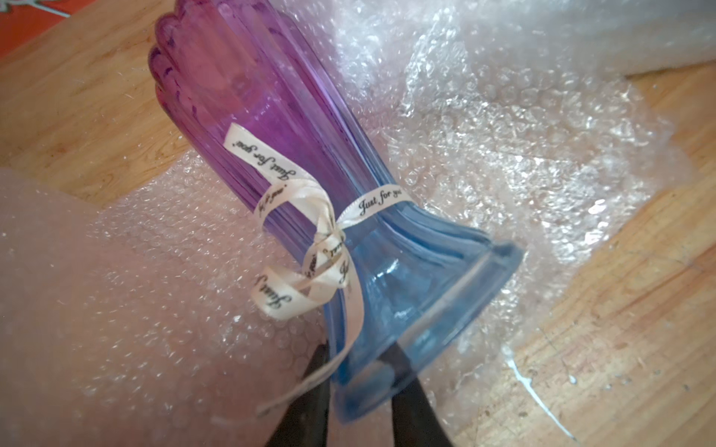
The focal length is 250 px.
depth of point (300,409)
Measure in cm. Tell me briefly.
Point (300,409) lies at roughly 7 centimetres from the camera.
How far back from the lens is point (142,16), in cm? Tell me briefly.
From where the picture was taken, point (142,16) is about 33 centimetres away.
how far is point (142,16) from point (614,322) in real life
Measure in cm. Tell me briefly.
The real-world distance between point (614,322) and point (142,16) is approximately 56 centimetres.
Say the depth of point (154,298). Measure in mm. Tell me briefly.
Point (154,298) appears at a camera distance of 194 millimetres.
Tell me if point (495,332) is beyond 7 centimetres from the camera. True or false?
True
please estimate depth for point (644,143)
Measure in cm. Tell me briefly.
Point (644,143) has a depth from the camera of 16 centimetres.
